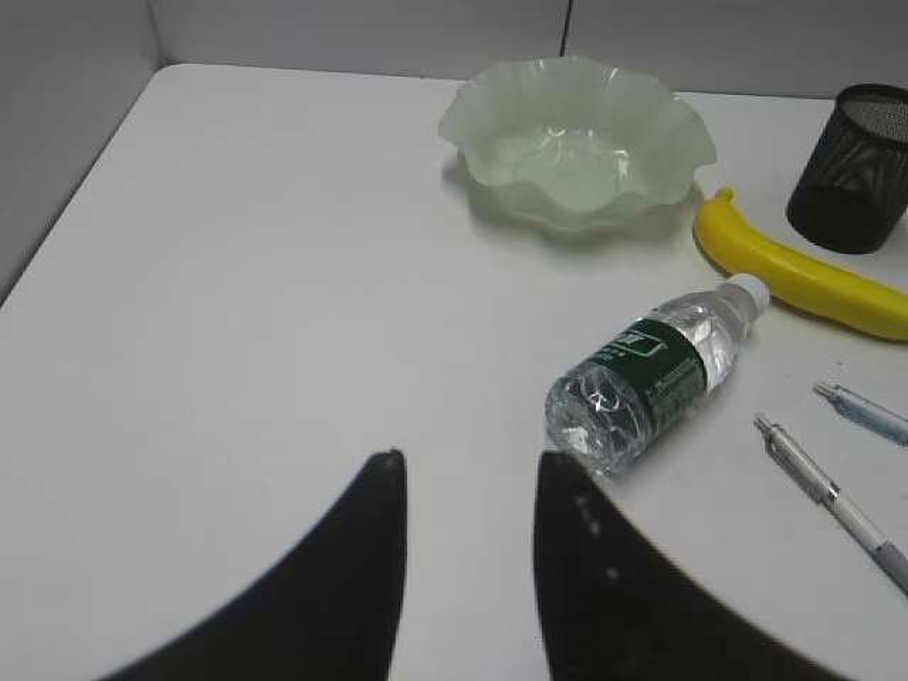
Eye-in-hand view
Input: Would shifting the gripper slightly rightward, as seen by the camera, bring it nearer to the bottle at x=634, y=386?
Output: yes
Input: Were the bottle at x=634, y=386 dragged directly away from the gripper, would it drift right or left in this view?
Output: right
